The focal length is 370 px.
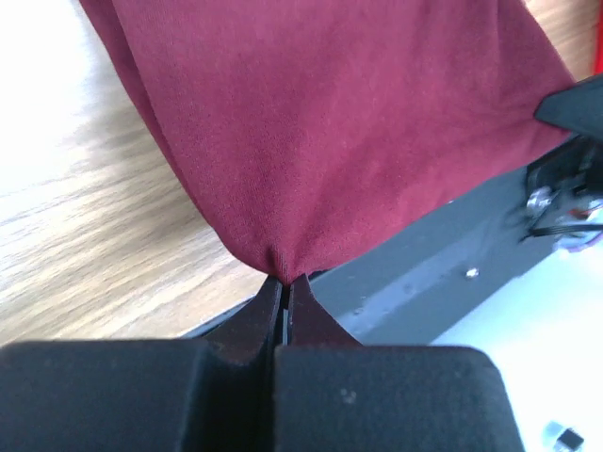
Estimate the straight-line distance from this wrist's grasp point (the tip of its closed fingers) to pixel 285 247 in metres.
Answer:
0.012

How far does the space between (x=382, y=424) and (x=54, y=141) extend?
0.174 m

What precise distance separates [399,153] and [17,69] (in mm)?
178

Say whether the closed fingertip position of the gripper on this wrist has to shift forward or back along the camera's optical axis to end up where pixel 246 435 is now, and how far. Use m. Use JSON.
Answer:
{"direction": "back", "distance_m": 0.089}

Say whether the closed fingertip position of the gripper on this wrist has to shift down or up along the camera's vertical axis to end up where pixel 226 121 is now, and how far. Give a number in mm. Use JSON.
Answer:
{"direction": "up", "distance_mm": 68}

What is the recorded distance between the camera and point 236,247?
0.492 feet

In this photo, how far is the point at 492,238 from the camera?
0.334m

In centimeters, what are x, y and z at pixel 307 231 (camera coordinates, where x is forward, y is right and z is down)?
(16.5, 0.2, 0.0)

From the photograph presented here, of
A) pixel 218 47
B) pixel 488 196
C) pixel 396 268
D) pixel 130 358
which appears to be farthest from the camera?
pixel 488 196

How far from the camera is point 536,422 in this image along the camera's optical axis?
0.526 meters

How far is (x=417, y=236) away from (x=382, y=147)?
0.104 metres

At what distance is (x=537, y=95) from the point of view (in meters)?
0.216

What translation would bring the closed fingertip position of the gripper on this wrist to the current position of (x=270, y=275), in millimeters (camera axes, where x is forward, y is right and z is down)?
(-13, -6, -2)

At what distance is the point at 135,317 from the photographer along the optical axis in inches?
7.53

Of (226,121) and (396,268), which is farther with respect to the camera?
(396,268)

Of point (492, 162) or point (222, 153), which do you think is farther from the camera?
point (492, 162)

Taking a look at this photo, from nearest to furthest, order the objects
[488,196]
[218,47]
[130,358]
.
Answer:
[130,358]
[218,47]
[488,196]

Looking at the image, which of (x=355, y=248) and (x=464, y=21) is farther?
(x=464, y=21)

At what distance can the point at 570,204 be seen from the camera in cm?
37.4

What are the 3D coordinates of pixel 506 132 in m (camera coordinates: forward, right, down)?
(0.224, 0.124, -0.060)

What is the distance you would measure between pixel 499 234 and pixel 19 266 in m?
0.354

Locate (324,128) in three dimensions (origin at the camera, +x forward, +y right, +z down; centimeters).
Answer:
(18.2, 1.0, -5.0)

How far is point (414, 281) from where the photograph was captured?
0.968ft

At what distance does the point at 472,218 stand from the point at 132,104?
0.883ft

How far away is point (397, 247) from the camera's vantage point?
274mm

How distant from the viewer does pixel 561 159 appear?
347 millimetres

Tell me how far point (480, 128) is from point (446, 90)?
1.25 inches
